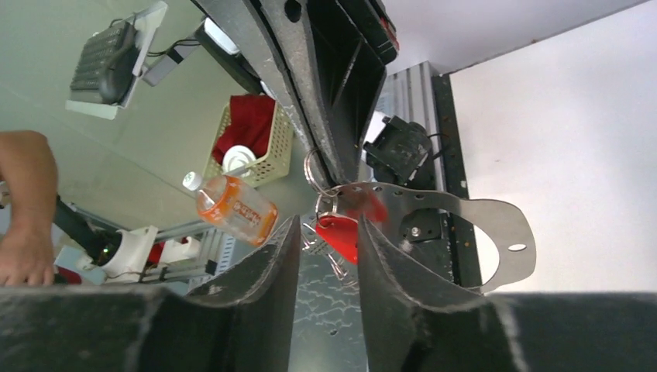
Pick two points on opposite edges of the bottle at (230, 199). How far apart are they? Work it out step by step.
True span ≈ 9.3 cm
Edges: (216, 225), (241, 181)
Span in pixels = sqrt((241 - 216)^2 + (225 - 181)^2) = 51 px
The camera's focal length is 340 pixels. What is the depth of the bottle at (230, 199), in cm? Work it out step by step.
Distance = focal length * true span / span in pixels = 340 * 9.3 / 51 = 62.0 cm
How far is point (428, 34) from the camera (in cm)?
66.5
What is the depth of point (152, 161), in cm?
149.1
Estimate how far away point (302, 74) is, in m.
0.146
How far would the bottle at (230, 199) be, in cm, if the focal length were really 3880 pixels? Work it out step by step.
Distance = focal length * true span / span in pixels = 3880 * 9.3 / 51 = 707.5 cm
